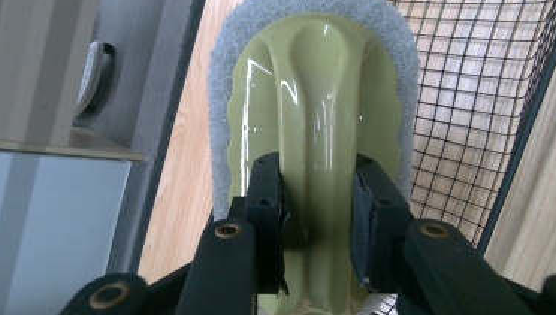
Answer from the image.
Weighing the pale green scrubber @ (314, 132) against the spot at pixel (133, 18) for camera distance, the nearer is the pale green scrubber @ (314, 132).
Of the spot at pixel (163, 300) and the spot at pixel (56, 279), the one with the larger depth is the spot at pixel (56, 279).
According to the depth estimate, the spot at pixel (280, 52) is 4 inches from the camera.
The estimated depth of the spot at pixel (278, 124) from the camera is 4 inches.
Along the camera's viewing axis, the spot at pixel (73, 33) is 47 inches out.
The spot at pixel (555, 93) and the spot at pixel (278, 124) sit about 9 inches from each other.
